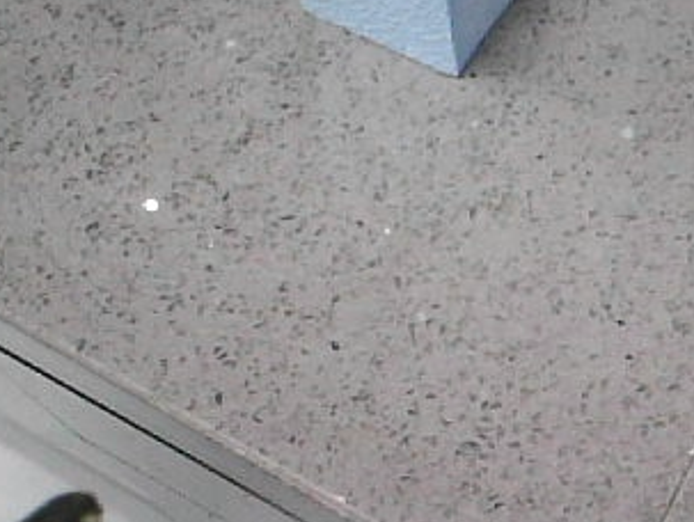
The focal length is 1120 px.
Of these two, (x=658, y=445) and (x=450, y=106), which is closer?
(x=658, y=445)

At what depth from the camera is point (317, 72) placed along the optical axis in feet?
1.201

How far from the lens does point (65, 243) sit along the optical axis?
1.149 feet

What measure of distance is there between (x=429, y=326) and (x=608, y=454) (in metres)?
0.062

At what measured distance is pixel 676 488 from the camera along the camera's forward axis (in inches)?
11.32

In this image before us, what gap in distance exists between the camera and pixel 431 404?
30.9cm

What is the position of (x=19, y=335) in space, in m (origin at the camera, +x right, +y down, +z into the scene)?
(-0.096, 0.022, 0.349)

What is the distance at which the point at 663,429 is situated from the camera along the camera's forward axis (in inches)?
11.63

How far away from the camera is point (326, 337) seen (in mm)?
323

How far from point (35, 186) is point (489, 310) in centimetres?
14.6

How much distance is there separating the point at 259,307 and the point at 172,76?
0.295 feet

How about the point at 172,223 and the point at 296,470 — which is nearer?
the point at 296,470

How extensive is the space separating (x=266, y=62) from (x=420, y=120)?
2.19 inches

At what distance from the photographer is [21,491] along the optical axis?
1.061 meters

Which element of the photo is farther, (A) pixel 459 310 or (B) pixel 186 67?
(B) pixel 186 67

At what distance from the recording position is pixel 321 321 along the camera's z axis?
0.326 m

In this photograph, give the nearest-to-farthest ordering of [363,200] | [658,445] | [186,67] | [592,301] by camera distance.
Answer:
[658,445], [592,301], [363,200], [186,67]

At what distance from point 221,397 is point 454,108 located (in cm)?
11.4

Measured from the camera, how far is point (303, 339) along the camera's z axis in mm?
324

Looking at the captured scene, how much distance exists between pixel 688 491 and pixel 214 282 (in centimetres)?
14.7

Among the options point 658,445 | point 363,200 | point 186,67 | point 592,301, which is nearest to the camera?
point 658,445

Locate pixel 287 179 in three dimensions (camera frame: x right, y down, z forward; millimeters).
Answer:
(-18, -25, 349)

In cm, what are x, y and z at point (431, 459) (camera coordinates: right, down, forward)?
(2.3, 5.3, 30.2)
